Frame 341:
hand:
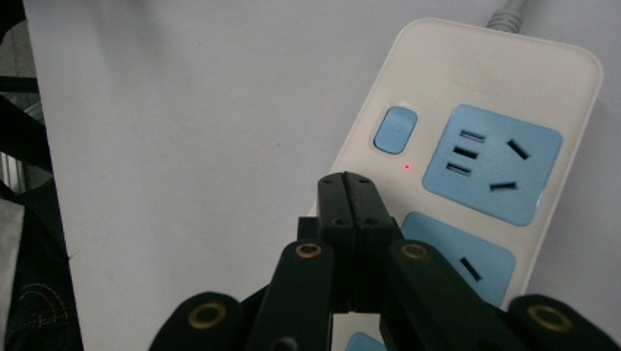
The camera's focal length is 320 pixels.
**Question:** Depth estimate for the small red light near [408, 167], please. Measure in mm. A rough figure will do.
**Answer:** About 110 millimetres.

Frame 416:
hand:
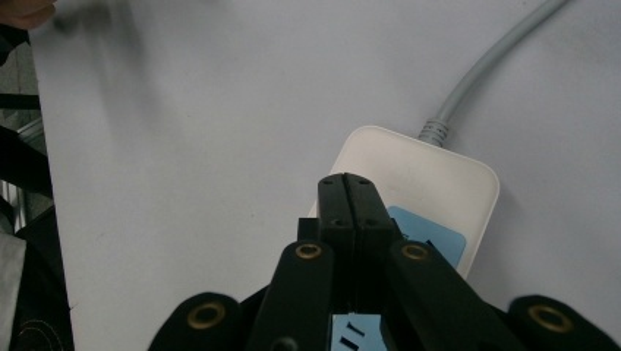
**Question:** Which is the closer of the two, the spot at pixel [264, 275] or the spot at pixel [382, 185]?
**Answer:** The spot at pixel [382, 185].

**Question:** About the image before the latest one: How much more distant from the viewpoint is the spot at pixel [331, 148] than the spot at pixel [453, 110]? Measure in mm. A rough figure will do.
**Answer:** About 40 millimetres.

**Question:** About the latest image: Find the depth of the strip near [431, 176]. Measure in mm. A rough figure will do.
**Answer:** About 139 millimetres.

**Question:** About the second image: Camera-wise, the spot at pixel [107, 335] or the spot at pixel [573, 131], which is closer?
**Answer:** The spot at pixel [573, 131].

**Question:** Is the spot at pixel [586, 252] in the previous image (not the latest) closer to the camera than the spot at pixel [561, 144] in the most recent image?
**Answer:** Yes.

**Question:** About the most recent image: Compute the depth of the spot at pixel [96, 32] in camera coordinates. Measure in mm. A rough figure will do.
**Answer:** About 283 millimetres.

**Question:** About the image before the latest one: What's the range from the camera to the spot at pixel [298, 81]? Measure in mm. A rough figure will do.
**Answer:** About 167 millimetres.

